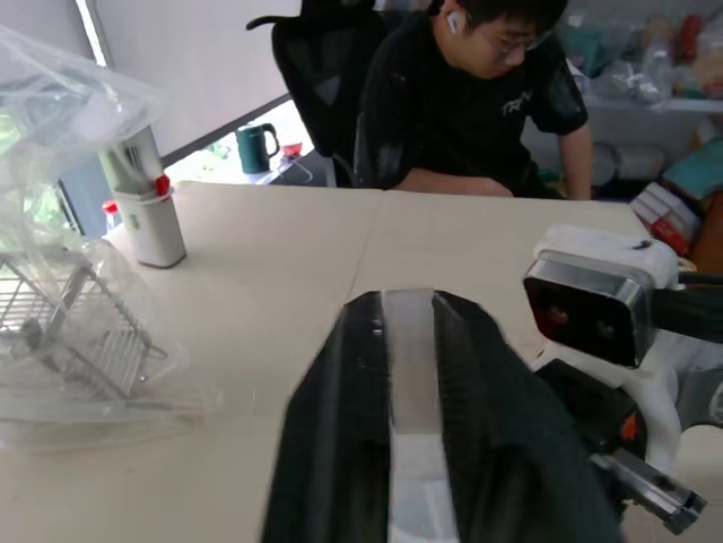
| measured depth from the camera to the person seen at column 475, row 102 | 90.2 cm. |
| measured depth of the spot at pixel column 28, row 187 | 28.0 cm. |
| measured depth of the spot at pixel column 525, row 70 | 91.6 cm. |
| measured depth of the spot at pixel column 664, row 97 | 132.5 cm. |
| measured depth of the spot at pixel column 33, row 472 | 32.3 cm. |
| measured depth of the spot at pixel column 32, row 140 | 27.0 cm. |
